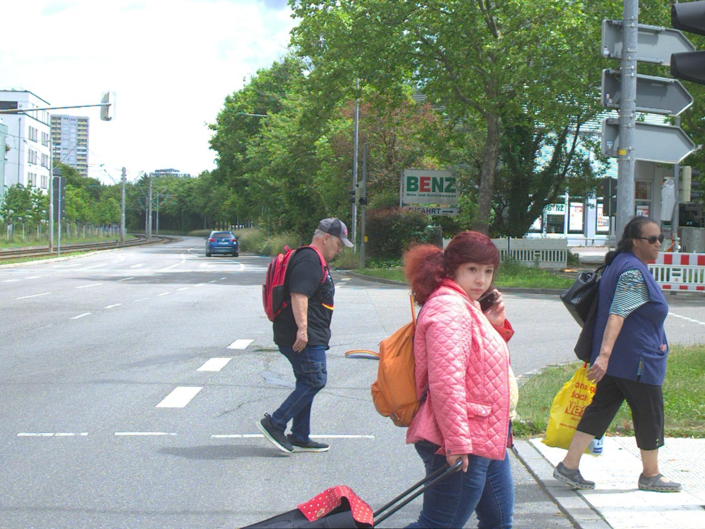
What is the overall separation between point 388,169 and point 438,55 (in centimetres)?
1179

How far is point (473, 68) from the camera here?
47320 mm

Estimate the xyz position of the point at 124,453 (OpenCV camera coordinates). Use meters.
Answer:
(-1.54, 1.27, 10.21)

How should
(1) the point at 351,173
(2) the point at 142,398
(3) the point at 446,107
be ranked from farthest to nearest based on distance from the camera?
(1) the point at 351,173 → (3) the point at 446,107 → (2) the point at 142,398

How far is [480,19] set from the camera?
42.5m

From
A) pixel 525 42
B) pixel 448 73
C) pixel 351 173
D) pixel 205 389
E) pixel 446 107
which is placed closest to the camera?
pixel 205 389

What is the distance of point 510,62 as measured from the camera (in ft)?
145

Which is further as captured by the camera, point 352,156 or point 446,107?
point 352,156

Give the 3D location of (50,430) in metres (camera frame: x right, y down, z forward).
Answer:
(-2.26, 1.23, 11.29)

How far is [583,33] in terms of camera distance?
43.6 meters

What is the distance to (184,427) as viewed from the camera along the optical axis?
38.0 feet

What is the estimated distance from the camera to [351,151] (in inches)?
2342

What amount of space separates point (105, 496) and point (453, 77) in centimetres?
4014

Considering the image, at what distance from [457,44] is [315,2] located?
480 centimetres

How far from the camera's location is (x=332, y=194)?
6481cm

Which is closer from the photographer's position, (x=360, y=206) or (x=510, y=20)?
(x=510, y=20)

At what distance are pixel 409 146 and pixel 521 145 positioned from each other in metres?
7.03

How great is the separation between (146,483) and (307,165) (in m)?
60.8

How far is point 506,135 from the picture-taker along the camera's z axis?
153 ft

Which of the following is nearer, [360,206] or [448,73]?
[448,73]

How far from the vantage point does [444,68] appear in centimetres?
4656

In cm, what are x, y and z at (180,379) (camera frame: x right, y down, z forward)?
(-169, 112, 1489)

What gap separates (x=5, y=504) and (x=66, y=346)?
34.9ft
